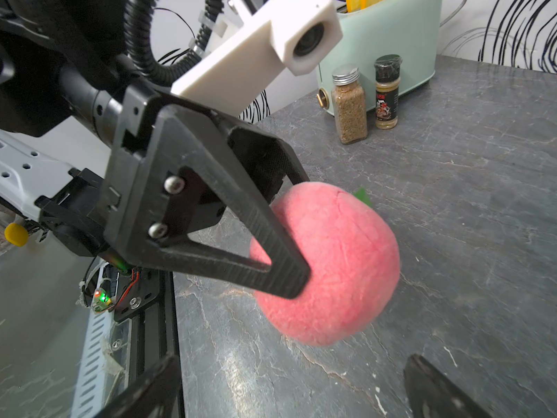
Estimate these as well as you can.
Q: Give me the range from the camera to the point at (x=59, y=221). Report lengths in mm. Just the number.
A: 289
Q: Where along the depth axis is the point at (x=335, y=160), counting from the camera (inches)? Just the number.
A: 16.4
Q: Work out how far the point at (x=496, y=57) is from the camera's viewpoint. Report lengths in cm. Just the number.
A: 46.8
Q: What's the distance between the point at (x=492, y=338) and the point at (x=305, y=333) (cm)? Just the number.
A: 20.9
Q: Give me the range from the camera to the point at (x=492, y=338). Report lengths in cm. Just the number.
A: 19.5
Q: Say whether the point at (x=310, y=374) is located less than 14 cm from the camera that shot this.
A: No.
